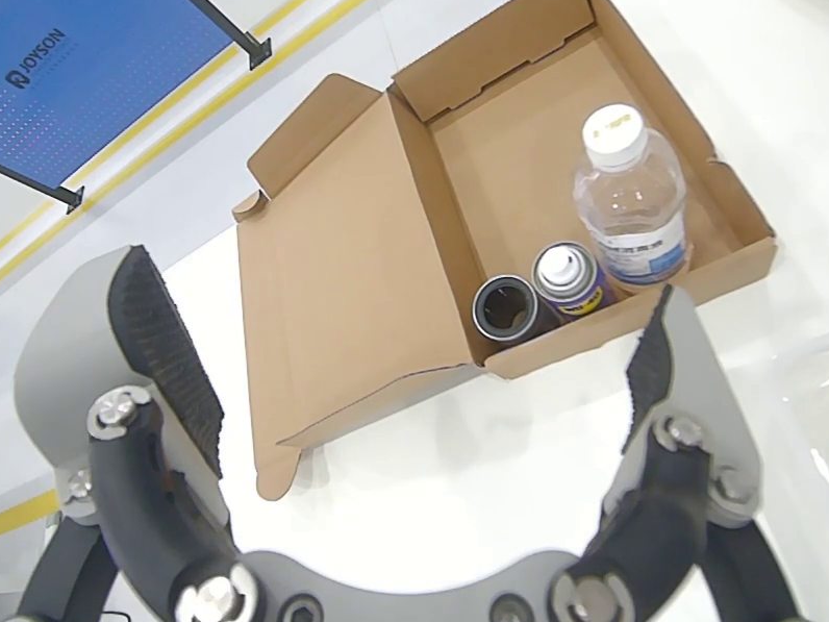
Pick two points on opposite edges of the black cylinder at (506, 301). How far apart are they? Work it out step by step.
Actual size ≈ 5.3 cm
Edges: (493, 277), (526, 339)
Apparent size = √((526 − 493)² + (339 − 277)²) = 70 px
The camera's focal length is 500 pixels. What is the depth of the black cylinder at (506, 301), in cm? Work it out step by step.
Distance from the camera = focal length × actual size ÷ apparent size = 500 × 5.3 ÷ 70 = 37.9 cm
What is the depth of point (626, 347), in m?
0.390
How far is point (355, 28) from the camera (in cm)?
209.2
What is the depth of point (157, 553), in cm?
6.6
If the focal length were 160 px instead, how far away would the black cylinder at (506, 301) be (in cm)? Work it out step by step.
Distance from the camera = focal length × actual size ÷ apparent size = 160 × 5.3 ÷ 70 = 12.1 cm
